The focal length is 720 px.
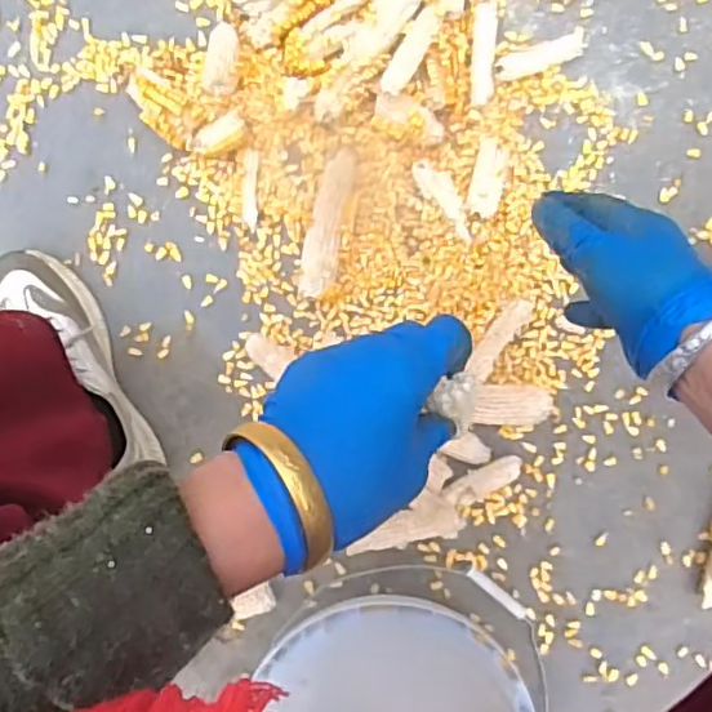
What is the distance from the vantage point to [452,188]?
28.27 inches

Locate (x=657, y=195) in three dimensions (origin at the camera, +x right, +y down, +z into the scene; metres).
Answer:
(0.303, -0.162, 0.728)

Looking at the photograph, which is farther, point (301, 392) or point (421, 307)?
point (421, 307)

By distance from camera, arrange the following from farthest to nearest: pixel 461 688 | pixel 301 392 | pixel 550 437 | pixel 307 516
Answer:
1. pixel 550 437
2. pixel 461 688
3. pixel 301 392
4. pixel 307 516

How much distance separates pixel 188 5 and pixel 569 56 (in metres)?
0.378

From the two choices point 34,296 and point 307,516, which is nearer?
point 307,516

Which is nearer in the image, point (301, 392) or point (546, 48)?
point (301, 392)

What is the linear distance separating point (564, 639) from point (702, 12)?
2.144ft

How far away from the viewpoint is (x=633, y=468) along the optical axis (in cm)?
74.1

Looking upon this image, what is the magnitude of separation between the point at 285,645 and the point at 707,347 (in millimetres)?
550

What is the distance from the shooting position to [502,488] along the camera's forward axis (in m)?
0.746

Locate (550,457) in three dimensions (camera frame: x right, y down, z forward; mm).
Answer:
(200, 105, 747)

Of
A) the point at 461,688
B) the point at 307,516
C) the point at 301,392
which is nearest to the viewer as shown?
the point at 307,516

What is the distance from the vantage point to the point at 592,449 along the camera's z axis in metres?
0.746

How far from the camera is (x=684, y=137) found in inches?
28.56

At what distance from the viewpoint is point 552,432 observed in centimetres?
74.5

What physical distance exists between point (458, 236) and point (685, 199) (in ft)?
0.763

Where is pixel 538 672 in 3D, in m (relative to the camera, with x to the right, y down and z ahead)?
(0.192, 0.333, 0.760)

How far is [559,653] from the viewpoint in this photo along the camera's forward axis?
2.495ft

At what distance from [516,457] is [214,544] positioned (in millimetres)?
518

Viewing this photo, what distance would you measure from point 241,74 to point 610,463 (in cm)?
53.8

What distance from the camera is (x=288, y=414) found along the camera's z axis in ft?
1.020

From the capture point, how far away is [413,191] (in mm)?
722
